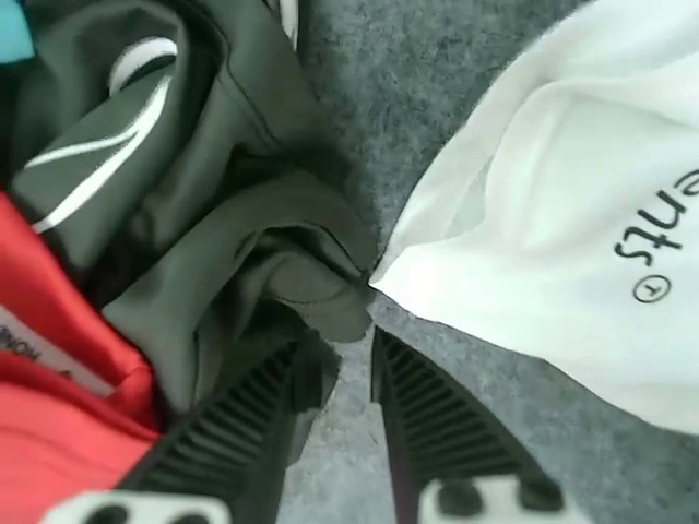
Input: Depth ordering question: the spot at pixel (434, 377) in front of the spot at pixel (667, 397) relative to the camera?
A) Yes
B) No
Output: A)
Input: what's the real distance the spot at pixel (548, 367) to the spot at pixel (394, 171)
A) 7 in
B) 4 in
Output: B)
Input: Which would the camera see as farther away: the spot at pixel (548, 367) or the spot at pixel (210, 259)?
A) the spot at pixel (210, 259)
B) the spot at pixel (548, 367)
Output: B)
Input: Which is the more distant of the spot at pixel (394, 171) and the spot at pixel (327, 435)?
A) the spot at pixel (327, 435)
B) the spot at pixel (394, 171)
Output: A)
